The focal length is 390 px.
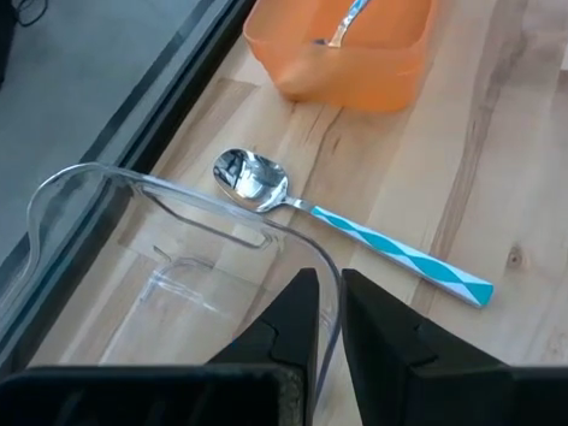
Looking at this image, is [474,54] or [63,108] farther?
[63,108]

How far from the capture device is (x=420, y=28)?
32.5 cm

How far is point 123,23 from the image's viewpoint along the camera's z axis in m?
1.918

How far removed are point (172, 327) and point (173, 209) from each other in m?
0.091

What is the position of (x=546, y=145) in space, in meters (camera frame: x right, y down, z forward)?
(0.176, -0.046, 0.255)

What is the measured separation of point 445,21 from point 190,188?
9.97 inches

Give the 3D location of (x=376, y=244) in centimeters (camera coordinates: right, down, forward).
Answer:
(5.8, 2.0, 24.2)

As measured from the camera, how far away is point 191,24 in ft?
5.852

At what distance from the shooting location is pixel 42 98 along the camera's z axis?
1.808m

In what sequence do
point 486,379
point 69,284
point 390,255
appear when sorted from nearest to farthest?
1. point 486,379
2. point 390,255
3. point 69,284

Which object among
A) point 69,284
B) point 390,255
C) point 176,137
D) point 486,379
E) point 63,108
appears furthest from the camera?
point 63,108

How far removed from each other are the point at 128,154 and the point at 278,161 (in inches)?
4.91

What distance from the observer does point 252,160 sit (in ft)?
0.921

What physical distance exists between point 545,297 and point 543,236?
3.8 cm

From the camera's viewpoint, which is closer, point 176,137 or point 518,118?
point 518,118

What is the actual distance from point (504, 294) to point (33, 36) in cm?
251.0

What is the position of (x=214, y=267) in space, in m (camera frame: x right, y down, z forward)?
(-0.049, 0.039, 0.276)

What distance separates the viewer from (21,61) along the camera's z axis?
1971 mm

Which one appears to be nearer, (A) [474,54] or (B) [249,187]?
(B) [249,187]

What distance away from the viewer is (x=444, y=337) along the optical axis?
0.217 feet

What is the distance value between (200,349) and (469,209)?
0.645 ft

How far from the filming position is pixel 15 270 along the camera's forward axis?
4.650 ft

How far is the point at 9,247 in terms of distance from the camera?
57.68 inches
